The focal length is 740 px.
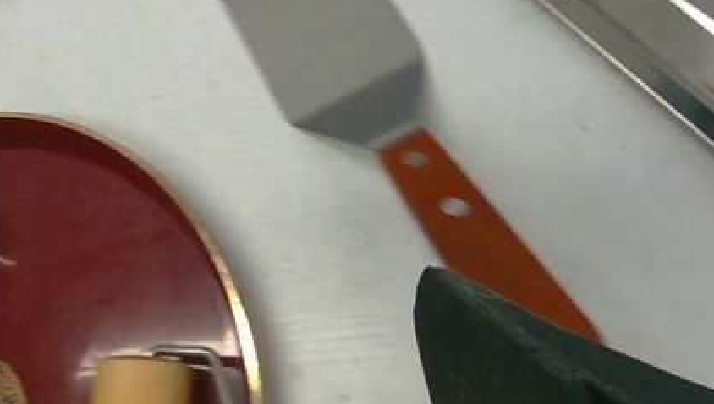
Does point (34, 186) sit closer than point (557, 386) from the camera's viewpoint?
No

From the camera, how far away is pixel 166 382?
28.4 cm

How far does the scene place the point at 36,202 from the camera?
349 mm

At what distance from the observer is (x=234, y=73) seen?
1.180 ft

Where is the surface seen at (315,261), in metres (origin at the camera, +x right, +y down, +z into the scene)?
(-0.019, 0.026, 0.327)

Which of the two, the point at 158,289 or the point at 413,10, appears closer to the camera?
the point at 158,289

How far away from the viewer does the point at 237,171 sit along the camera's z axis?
1.130ft

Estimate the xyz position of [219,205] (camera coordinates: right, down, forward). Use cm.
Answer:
(-6.5, 0.2, 34.0)

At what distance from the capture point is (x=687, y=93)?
328 mm

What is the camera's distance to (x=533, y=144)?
1.087 ft

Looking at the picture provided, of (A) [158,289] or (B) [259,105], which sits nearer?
(A) [158,289]

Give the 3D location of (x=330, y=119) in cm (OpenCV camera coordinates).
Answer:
(-1.3, -3.9, 34.6)

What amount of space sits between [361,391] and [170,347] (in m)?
0.083

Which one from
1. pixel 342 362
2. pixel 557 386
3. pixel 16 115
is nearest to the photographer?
pixel 557 386

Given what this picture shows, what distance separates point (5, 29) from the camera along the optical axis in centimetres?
38.6

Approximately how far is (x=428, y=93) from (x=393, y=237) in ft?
0.225

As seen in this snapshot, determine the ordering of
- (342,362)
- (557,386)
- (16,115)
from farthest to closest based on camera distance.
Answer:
(16,115), (342,362), (557,386)

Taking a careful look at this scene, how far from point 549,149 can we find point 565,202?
0.024 metres

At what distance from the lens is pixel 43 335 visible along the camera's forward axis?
1.079 ft

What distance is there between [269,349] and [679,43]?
0.215 metres

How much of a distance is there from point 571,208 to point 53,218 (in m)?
0.237

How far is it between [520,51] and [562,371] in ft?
0.877

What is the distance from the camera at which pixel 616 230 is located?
12.47 inches
